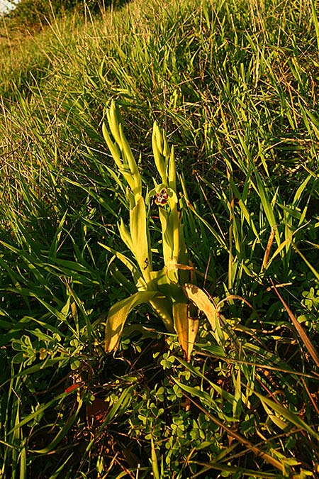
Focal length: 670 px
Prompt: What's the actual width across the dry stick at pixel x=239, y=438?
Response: Best guess: 0.2 in.

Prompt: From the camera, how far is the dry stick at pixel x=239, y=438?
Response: 21.5 in.

